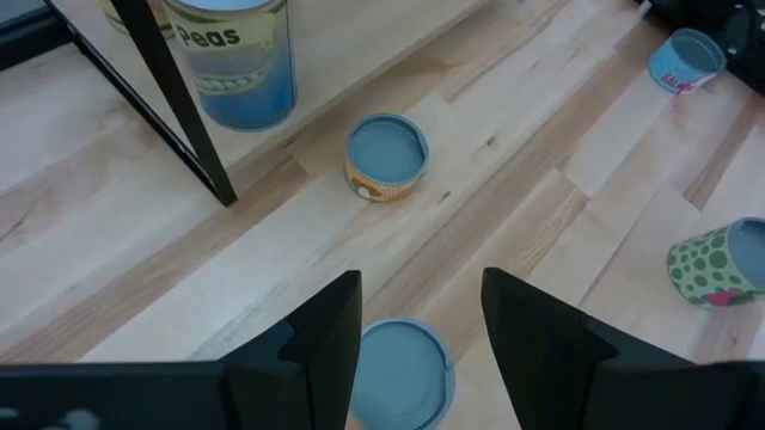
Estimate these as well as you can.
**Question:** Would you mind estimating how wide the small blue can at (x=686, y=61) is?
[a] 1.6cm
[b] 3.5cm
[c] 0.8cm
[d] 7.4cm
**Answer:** d

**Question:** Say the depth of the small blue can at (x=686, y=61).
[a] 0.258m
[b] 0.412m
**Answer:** b

